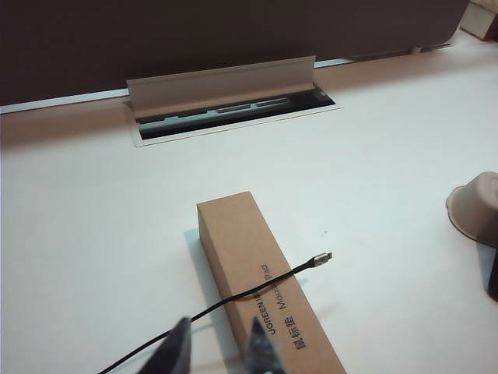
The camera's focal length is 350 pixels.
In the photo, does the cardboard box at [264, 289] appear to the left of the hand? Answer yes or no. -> No
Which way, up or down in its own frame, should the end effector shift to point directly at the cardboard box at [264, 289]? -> Down
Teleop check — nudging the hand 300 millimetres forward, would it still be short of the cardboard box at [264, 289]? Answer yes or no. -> No
